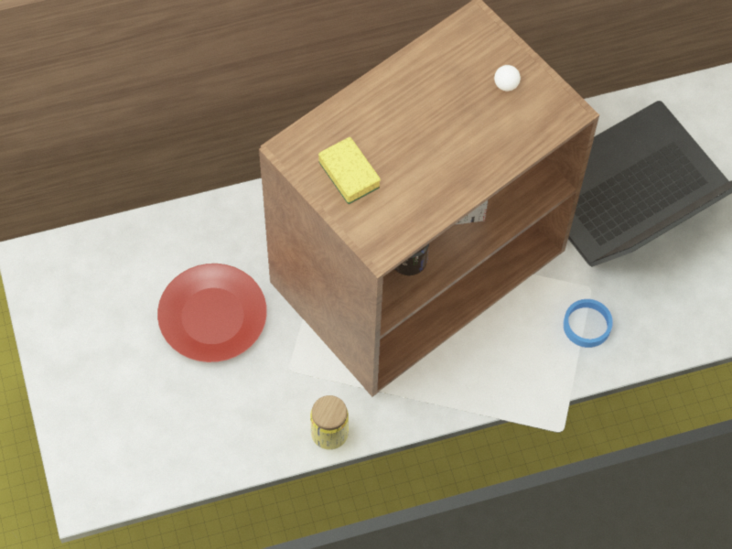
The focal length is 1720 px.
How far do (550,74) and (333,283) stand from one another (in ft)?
1.686

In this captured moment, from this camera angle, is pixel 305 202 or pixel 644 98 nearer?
pixel 305 202

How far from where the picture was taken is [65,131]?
3.321 m

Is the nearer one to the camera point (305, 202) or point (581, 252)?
point (305, 202)

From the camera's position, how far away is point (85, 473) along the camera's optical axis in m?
3.120

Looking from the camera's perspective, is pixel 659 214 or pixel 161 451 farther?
pixel 659 214

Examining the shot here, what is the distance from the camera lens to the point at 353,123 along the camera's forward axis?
9.443 ft

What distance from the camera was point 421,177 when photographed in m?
2.834

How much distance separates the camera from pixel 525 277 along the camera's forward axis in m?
3.298

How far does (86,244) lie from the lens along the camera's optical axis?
3.329 metres

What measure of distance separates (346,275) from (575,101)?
48.8cm

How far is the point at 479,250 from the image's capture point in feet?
10.003

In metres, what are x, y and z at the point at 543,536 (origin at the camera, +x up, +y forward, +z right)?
(-0.444, 2.916, 0.302)

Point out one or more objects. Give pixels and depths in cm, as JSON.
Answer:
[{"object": "plate", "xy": [211, 312], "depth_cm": 326.4}, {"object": "jar", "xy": [329, 422], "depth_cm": 305.6}]

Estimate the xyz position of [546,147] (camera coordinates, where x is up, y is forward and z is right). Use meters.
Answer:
(0.211, 2.863, 0.301)

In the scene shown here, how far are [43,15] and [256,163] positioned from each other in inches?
29.92

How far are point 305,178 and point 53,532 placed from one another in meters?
1.547

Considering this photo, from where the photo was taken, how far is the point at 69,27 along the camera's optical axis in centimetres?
303.7
